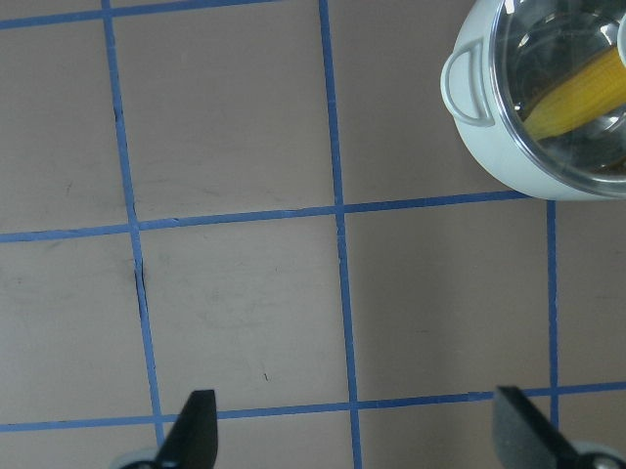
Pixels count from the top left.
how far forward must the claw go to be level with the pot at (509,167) 27.6 centimetres or so.
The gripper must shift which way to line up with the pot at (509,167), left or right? right
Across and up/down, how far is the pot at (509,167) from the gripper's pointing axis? Move 17.0 centimetres right and 9.4 centimetres up.
